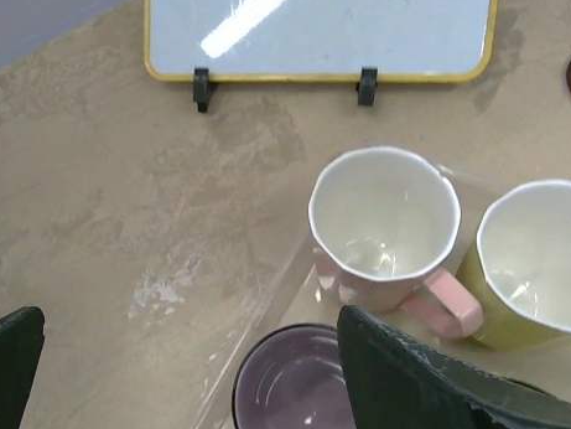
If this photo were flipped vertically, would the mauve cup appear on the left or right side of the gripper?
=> right
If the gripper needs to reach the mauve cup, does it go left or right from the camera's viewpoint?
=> right
